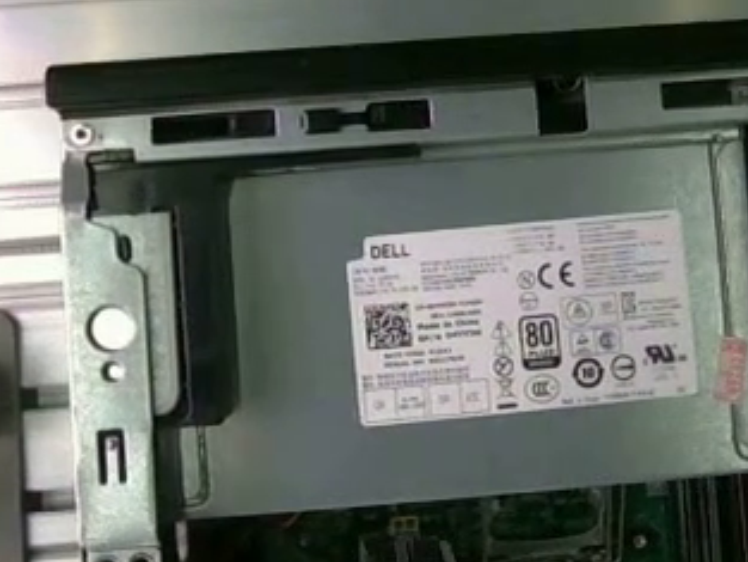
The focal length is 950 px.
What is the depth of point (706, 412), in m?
0.215
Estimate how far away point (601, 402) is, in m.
0.214
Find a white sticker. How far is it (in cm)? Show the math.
Location: (536, 314)
Opposite edges: (354, 333), (690, 303)
Apparent size = sqrt((690 - 354)^2 + (333 - 303)^2) = 337 px
True size ≈ 7.7 cm
Depth = focal length * true size / apparent size = 950 * 7.7 / 337 = 21.7 cm
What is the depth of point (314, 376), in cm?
21.3
